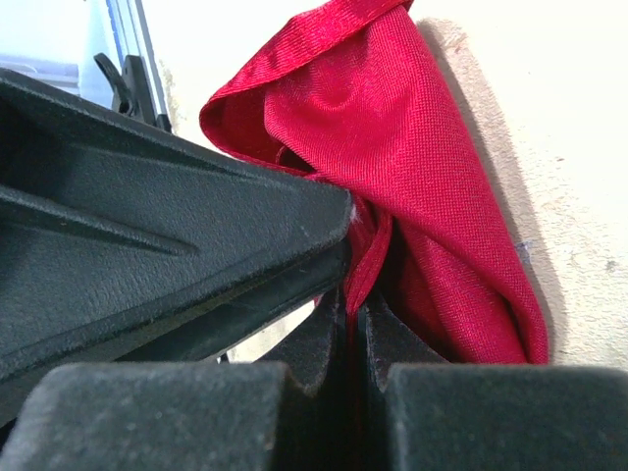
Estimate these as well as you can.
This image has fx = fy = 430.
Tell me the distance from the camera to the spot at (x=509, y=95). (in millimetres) 101
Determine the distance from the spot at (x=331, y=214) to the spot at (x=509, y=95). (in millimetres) 54
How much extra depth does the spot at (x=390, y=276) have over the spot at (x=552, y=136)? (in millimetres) 28
